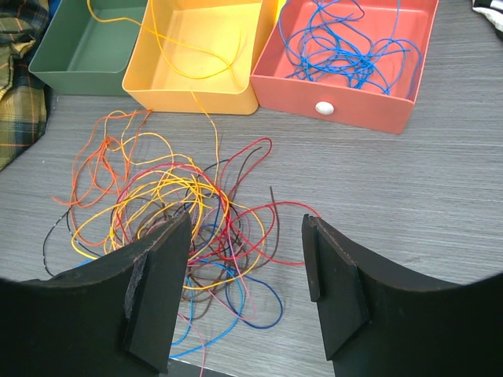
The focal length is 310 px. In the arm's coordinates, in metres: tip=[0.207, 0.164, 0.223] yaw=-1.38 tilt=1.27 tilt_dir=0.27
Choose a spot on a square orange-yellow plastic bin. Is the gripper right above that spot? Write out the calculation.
Square orange-yellow plastic bin: pixel (231, 29)
Spot straight below the gripper: (299, 274)
Error right in the image ≈ -0.082 m
Error up in the image ≈ 0.367 m
Image right, in the arm's axes = (cos(yaw), sin(yaw)) = (cos(-1.38), sin(-1.38)) = (0.190, -0.982)
Image up, in the arm's axes = (-sin(yaw), cos(yaw)) = (0.982, 0.190)
Move = error right * image right + error up * image up = -0.082 * (0.190, -0.982) + 0.367 * (0.982, 0.190) = (0.345, 0.150) m
Goal = tip + move = (0.207, 0.164) + (0.345, 0.150) = (0.552, 0.314) m
Distance to move = sqrt(0.345^2 + 0.150^2) = 0.376 m
Lined up (within 0.02 m)? 0.376 >= 0.02, so no
